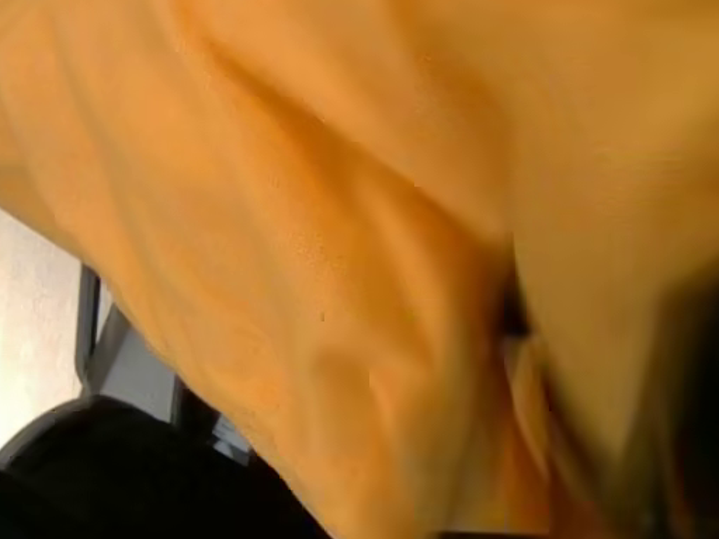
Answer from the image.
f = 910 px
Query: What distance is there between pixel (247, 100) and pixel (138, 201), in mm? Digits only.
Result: 28
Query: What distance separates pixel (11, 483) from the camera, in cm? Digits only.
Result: 41.3
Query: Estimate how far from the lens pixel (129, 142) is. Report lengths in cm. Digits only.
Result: 12.9
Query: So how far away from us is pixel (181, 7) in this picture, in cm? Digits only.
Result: 11.8
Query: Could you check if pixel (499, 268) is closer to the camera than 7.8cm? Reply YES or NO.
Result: NO.
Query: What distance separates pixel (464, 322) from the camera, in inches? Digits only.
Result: 4.1
